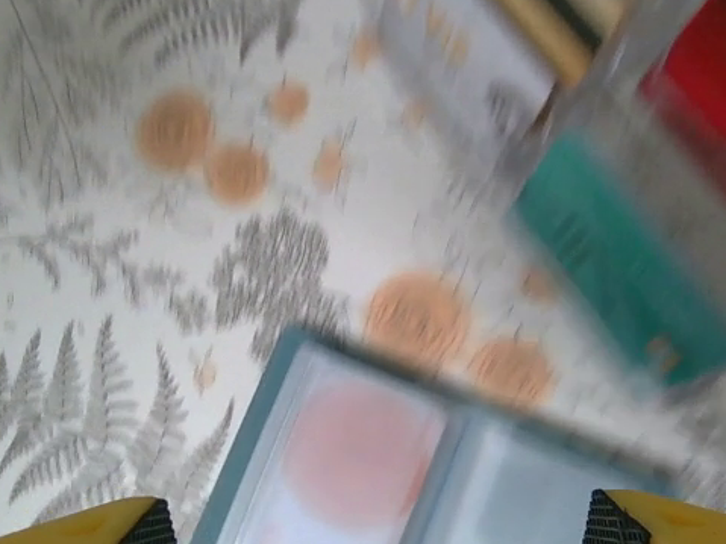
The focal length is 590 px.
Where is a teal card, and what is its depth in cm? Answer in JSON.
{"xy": [666, 326], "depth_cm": 18.5}
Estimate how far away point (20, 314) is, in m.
0.278
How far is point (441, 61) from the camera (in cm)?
22.3
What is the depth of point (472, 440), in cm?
21.5
